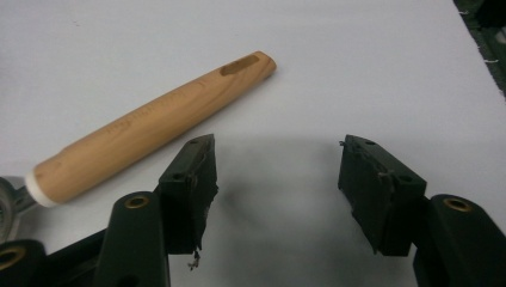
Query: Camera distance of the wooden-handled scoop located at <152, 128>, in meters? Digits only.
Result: 0.112
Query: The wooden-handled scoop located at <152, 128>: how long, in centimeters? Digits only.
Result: 11.7
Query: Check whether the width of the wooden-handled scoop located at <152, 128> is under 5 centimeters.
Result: yes
